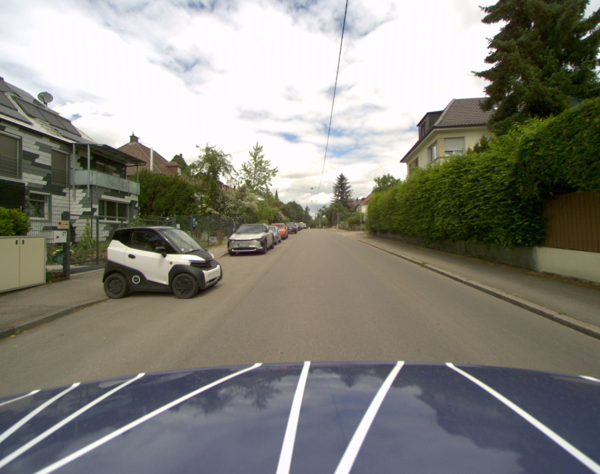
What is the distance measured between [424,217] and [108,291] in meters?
11.1

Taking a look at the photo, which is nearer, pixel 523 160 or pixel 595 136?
pixel 595 136

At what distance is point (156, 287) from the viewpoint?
19.6 feet

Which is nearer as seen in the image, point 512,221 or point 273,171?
point 512,221

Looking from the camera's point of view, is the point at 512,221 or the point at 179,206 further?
the point at 179,206

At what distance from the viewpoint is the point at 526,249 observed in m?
6.82

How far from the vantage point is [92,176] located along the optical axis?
17.6 metres

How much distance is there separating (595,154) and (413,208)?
8.43 metres

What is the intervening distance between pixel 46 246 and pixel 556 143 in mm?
11416

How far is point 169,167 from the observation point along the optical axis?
3416cm

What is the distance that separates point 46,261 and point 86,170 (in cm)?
1552

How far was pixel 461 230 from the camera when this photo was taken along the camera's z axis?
9029 millimetres

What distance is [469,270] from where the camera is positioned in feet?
28.0

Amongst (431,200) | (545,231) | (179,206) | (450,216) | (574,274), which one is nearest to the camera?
(574,274)

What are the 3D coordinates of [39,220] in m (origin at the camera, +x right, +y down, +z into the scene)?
(-6.26, -0.42, 6.85)

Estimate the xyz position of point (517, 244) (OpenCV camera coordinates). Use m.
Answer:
(5.60, 0.18, 6.92)

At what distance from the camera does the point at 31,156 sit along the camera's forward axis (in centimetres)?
1530

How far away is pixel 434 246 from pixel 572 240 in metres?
6.61

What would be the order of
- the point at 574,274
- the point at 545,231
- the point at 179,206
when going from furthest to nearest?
the point at 179,206, the point at 545,231, the point at 574,274

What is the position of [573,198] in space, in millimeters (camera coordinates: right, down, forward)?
(5926, -847, 5757)

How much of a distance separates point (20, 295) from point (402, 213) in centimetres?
1412

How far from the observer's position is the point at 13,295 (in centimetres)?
614

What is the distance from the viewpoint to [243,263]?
1175 cm
